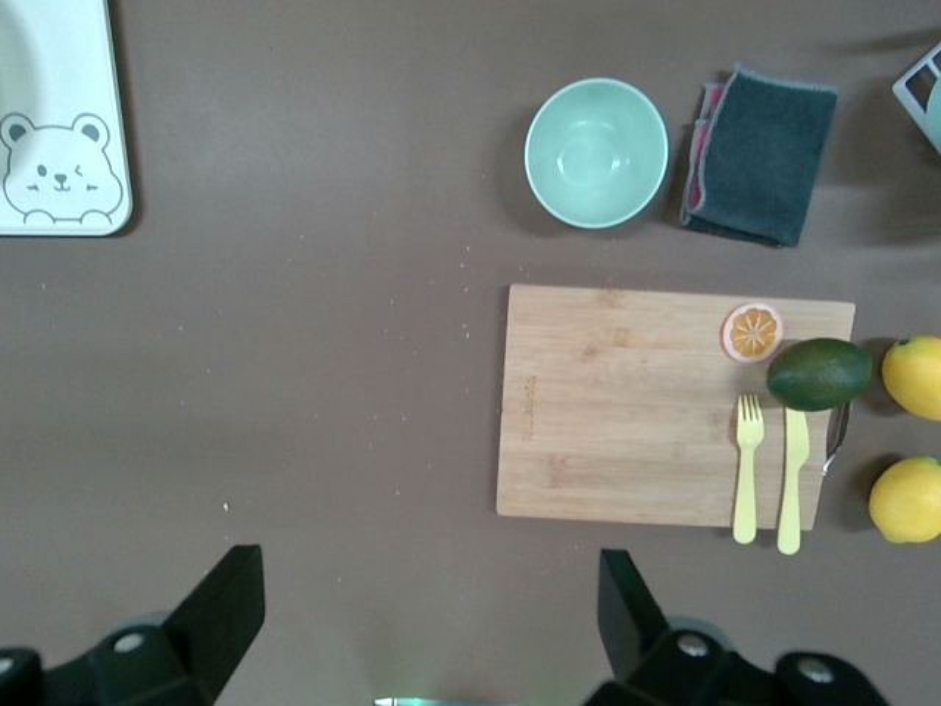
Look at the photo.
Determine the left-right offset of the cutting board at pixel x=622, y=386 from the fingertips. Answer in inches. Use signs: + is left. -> -6.3
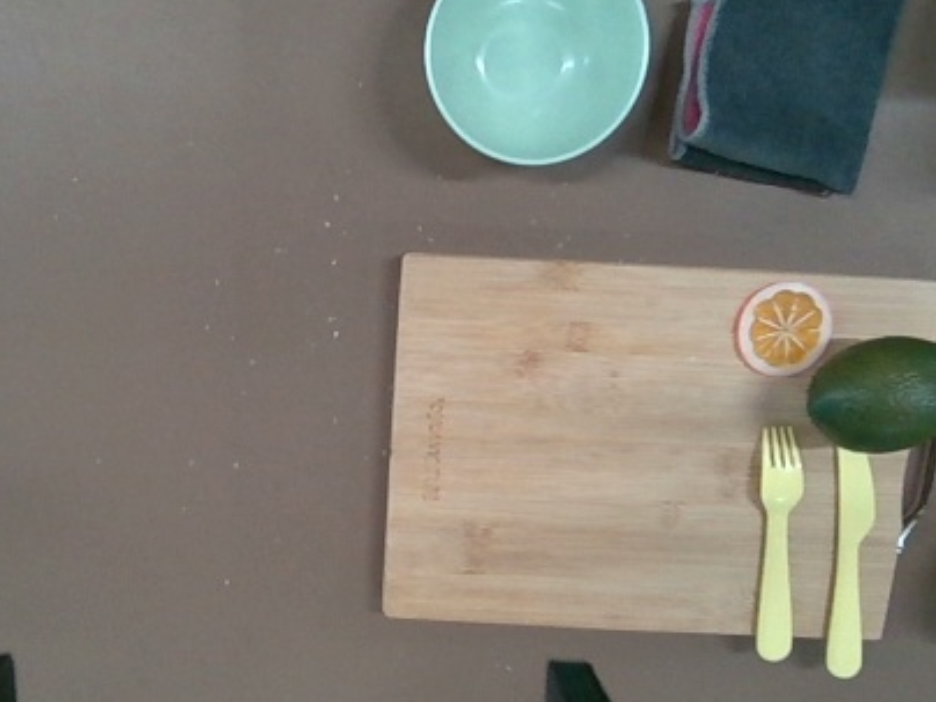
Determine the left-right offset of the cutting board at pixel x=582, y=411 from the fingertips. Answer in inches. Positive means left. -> -6.3
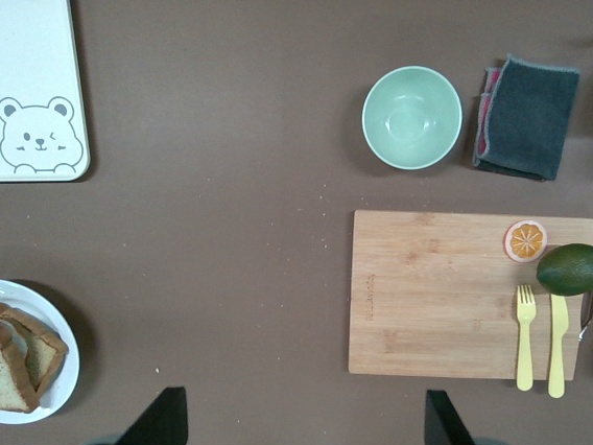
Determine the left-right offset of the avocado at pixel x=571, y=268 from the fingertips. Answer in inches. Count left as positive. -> -11.9
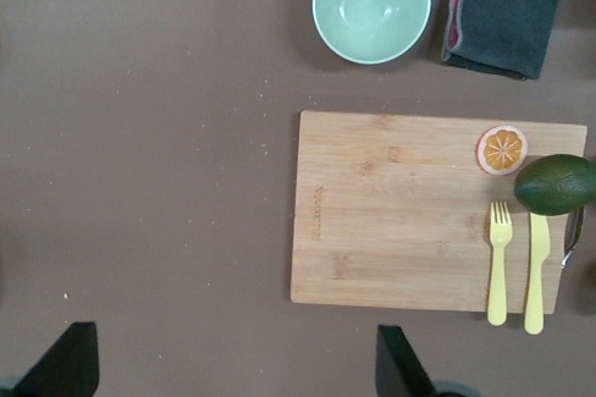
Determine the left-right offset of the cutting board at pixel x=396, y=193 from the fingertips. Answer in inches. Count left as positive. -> -6.3
